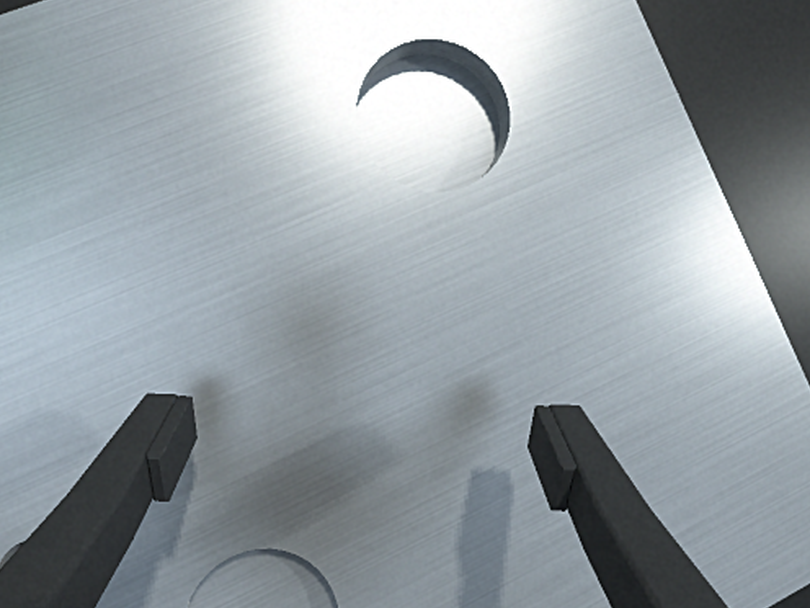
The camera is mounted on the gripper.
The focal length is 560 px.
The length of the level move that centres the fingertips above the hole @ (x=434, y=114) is 6 cm.
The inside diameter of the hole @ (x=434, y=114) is 3 cm.
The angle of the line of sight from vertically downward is 10 deg.
